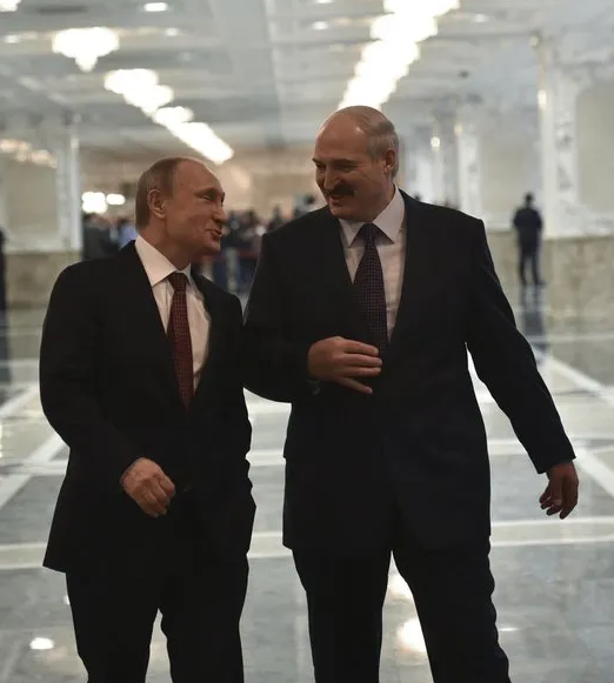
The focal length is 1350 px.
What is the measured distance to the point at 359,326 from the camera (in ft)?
9.73

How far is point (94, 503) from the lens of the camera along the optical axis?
2903 mm

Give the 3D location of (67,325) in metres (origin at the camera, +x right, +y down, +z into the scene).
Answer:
(-0.51, -0.04, 2.88)

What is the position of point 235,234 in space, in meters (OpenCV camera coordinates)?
(-1.46, -2.19, 27.61)

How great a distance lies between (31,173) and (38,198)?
0.48 metres

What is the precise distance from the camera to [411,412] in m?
2.96

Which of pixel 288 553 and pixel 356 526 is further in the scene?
pixel 288 553

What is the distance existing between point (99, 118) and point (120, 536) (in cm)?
2568

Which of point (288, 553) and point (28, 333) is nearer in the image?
point (288, 553)

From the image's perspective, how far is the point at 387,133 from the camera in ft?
9.70

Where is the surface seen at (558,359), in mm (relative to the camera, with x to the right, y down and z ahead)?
(2379, 167, 12827)

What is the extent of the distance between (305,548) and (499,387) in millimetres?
582

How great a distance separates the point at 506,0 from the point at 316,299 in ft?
41.9

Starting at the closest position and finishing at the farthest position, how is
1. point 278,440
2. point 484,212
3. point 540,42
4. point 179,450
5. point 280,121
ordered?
point 179,450, point 278,440, point 540,42, point 484,212, point 280,121

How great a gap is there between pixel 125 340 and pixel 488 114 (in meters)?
23.0

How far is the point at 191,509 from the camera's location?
9.55 feet

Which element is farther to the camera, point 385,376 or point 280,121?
point 280,121

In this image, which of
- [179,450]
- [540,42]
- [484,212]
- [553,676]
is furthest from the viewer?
[484,212]

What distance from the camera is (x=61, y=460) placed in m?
8.34

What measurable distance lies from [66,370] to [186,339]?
0.90ft

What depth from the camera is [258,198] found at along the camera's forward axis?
154ft

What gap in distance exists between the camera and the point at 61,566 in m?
2.92

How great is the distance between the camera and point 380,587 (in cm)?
309
